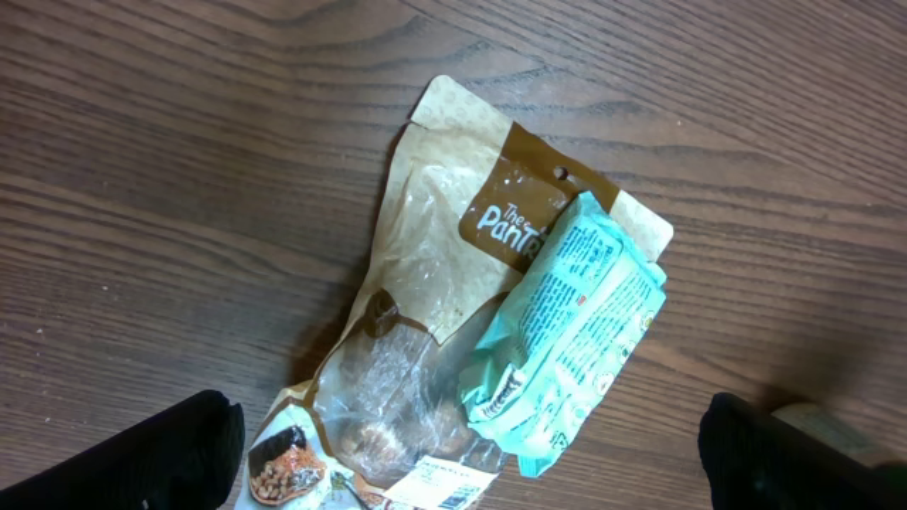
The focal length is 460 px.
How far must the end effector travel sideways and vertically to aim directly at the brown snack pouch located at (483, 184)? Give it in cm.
right: 1.4 cm, then up: 0.7 cm
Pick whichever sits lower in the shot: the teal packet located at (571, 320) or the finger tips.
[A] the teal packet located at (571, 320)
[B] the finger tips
B
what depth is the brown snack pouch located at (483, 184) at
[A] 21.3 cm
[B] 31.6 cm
A
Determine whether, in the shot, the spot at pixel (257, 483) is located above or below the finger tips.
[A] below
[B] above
A
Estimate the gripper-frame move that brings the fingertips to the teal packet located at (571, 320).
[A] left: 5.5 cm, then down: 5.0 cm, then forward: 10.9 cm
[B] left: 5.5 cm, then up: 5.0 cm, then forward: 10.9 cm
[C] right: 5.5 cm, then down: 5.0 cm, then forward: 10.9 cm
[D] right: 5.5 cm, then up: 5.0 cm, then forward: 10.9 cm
C
